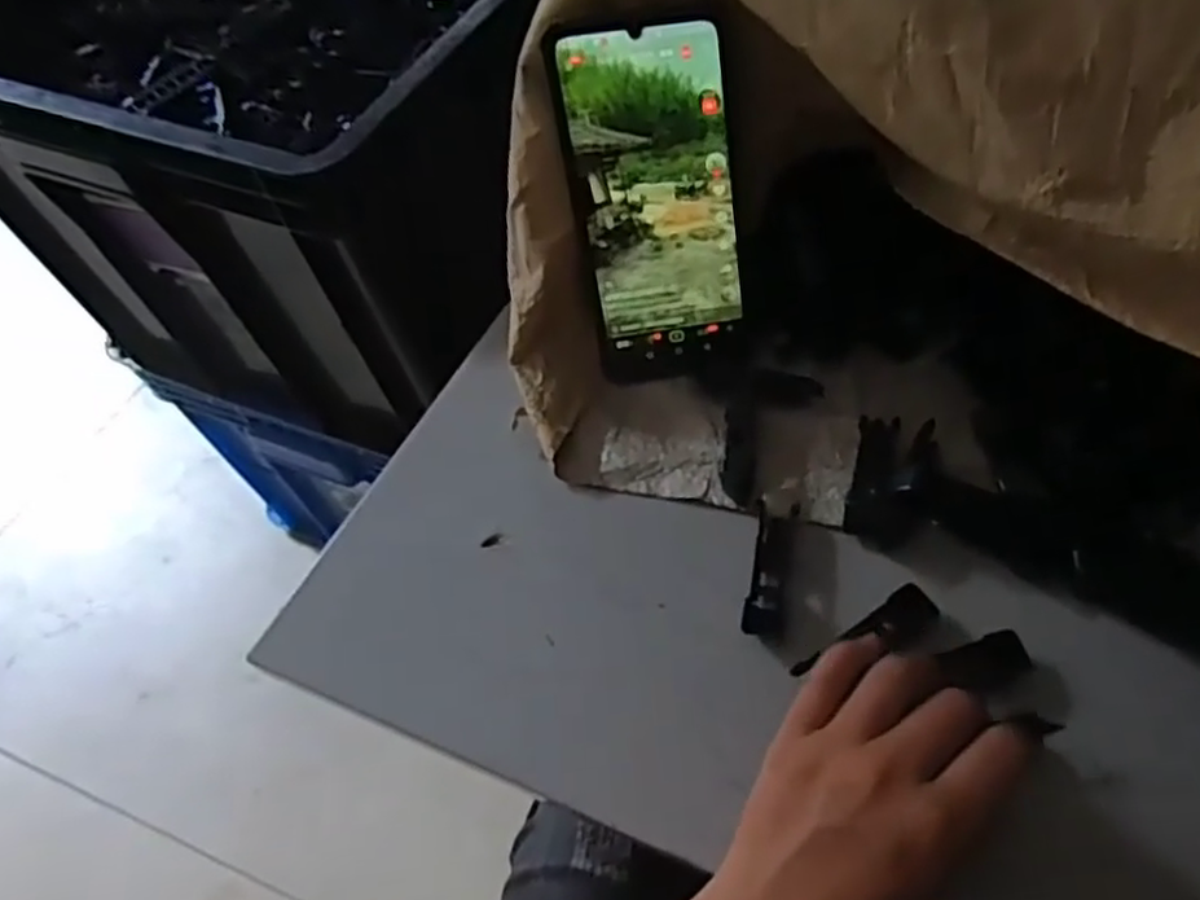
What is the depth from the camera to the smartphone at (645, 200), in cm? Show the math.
Edge pixels: (628, 24), (668, 375)
Real span across the view: about 16.8 cm
Apparent span = sqrt((668 - 628)^2 + (375 - 24)^2) = 353 px
Focal length: about 860 px
Distance from the camera = focal length * real span / apparent span = 860 * 16.8 / 353 = 40.9 cm
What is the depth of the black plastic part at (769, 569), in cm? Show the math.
Edge pixels: (778, 515), (760, 638)
Real span across the view: about 5.7 cm
Apparent span = sqrt((778 - 760)^2 + (638 - 515)^2) = 124 px
Distance from the camera = focal length * real span / apparent span = 860 * 5.7 / 124 = 39.5 cm
